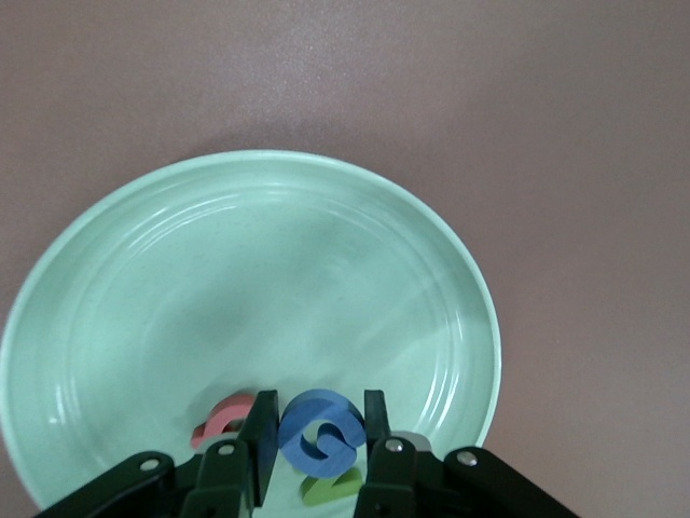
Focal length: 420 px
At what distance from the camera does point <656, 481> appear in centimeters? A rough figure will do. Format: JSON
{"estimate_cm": 25}

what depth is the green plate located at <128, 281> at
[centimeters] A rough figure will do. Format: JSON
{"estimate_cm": 17}

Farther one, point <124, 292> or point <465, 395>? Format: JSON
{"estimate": "point <465, 395>"}

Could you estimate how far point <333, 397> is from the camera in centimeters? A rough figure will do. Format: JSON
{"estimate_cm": 15}

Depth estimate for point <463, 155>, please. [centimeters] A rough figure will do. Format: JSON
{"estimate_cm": 18}

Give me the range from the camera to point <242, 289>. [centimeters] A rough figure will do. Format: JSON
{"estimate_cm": 18}

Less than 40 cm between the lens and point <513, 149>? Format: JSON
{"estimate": true}

